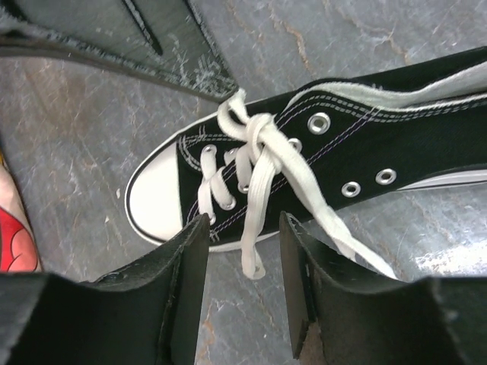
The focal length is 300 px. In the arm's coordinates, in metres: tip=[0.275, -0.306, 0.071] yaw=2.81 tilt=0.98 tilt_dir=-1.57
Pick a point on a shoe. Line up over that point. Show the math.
Shoe: at (318, 148)
Going straight down, the gripper lands at: (247, 220)
Error right in the image: about 0.035 m
Error up in the image: about 0.035 m
Image right, in the arm's axes = (cos(yaw), sin(yaw)) = (cos(2.81), sin(2.81)) = (-0.946, 0.326)
Image up, in the arm's axes = (-sin(yaw), cos(yaw)) = (-0.326, -0.946)
Move = error right * image right + error up * image up = 0.035 * (-0.946, 0.326) + 0.035 * (-0.326, -0.946) = (-0.045, -0.022) m
Target = tip + move = (0.275, -0.306) + (-0.045, -0.022) = (0.230, -0.328) m
Distance to move = sqrt((-0.045)^2 + (-0.022)^2) = 0.050 m
Lined up to begin with (within 0.02 m)? 0.050 >= 0.02, so no
